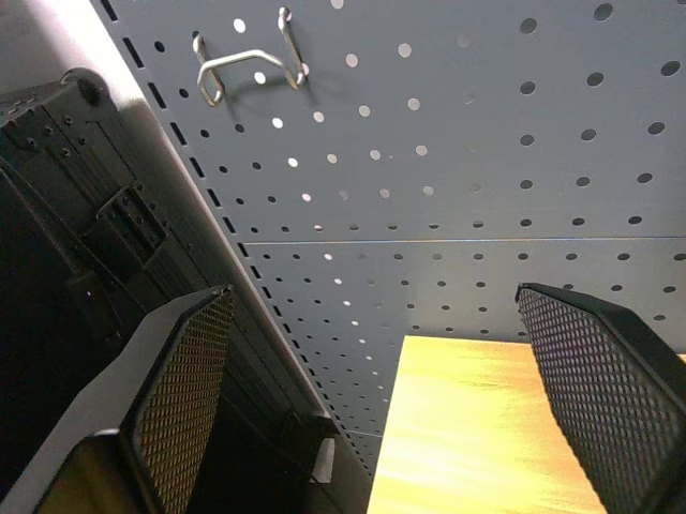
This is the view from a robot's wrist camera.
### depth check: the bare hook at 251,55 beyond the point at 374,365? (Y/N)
N

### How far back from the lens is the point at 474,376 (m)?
about 0.319 metres

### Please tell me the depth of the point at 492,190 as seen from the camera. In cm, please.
about 25.3 centimetres

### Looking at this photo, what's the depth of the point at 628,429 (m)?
about 0.067 metres

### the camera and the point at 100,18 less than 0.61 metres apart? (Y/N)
Y

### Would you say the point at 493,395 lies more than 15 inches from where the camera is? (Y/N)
N

